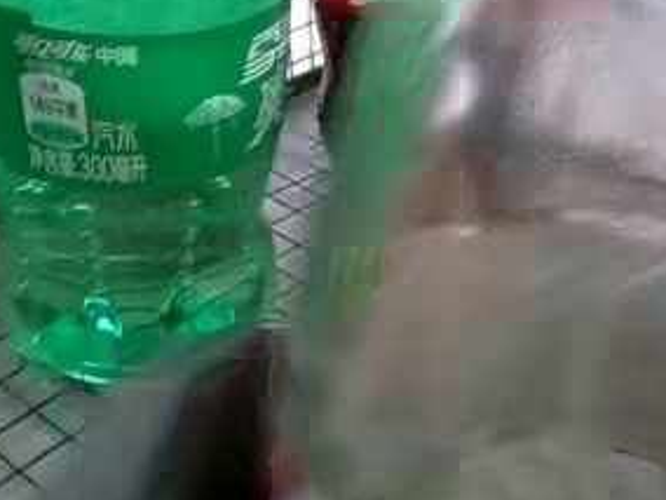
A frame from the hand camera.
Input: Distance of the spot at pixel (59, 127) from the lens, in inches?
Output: Looks like 6.5 in.
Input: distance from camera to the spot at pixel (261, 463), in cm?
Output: Roughly 7.9 cm from the viewpoint.
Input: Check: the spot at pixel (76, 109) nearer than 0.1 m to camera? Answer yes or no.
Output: no
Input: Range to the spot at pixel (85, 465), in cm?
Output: About 7.3 cm.
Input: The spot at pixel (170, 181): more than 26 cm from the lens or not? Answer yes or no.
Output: no
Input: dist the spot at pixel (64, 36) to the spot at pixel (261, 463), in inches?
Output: About 3.9 in apart.
